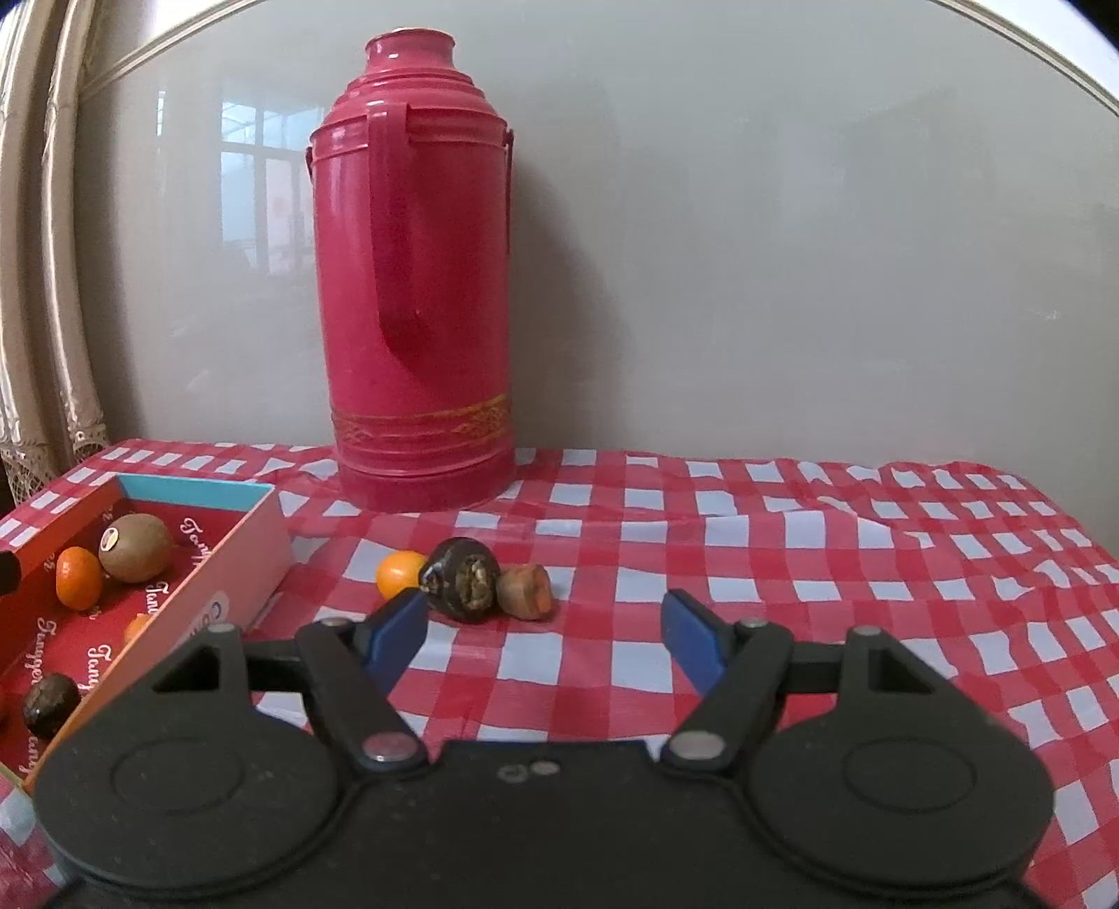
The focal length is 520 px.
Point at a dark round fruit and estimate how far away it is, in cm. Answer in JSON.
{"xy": [461, 578], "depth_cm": 26.3}
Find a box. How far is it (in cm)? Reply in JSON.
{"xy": [230, 566], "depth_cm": 23.9}
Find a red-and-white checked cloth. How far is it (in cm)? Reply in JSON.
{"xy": [838, 559], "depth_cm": 31.0}
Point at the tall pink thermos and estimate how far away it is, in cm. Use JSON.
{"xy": [419, 280], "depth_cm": 30.4}
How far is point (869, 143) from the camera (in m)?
0.34
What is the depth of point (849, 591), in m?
0.28
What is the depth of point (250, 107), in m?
0.39
